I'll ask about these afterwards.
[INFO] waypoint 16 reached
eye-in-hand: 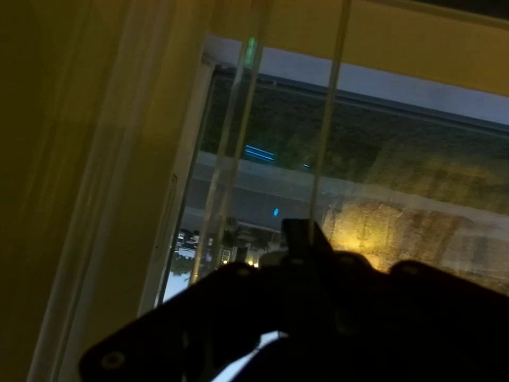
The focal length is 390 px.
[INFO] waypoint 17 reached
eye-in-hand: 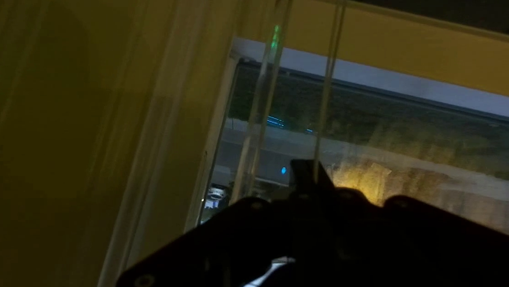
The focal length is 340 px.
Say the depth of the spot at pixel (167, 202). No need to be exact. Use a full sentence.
The camera sees the spot at pixel (167, 202) at a depth of 185 millimeters.
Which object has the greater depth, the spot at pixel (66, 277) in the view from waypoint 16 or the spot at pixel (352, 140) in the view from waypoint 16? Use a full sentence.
Comparing the spot at pixel (352, 140) in the view from waypoint 16 and the spot at pixel (66, 277) in the view from waypoint 16, the more distant object is the spot at pixel (352, 140) in the view from waypoint 16.
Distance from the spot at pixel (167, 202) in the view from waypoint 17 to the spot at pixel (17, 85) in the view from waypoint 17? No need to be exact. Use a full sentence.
The distance separating the spot at pixel (17, 85) in the view from waypoint 17 and the spot at pixel (167, 202) in the view from waypoint 17 is roughly 91 millimeters.
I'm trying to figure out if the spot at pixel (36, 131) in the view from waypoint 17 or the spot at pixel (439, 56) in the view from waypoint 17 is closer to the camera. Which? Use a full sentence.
Of the spot at pixel (36, 131) in the view from waypoint 17 and the spot at pixel (439, 56) in the view from waypoint 17, the camera is closer to the spot at pixel (36, 131) in the view from waypoint 17.
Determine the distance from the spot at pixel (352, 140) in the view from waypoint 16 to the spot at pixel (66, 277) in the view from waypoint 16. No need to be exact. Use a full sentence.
The spot at pixel (66, 277) in the view from waypoint 16 lies at a distance from the spot at pixel (352, 140) in the view from waypoint 16 of about 212 millimeters.
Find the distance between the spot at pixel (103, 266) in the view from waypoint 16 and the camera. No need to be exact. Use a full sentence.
The distance from the camera to the spot at pixel (103, 266) in the view from waypoint 16 is 168 millimeters.
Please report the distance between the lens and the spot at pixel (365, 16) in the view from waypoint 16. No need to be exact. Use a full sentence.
The photo places the spot at pixel (365, 16) in the view from waypoint 16 at a depth of 215 millimeters.
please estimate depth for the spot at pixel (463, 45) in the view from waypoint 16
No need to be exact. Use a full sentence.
The spot at pixel (463, 45) in the view from waypoint 16 lies at roughly 220 millimeters from the camera.
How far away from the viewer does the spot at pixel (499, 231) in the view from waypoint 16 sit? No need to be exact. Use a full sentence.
The z-distance from the camera to the spot at pixel (499, 231) in the view from waypoint 16 is 300 millimeters.
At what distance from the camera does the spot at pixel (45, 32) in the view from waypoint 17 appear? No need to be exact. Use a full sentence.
Measured from the camera, the spot at pixel (45, 32) in the view from waypoint 17 is 158 millimeters away.
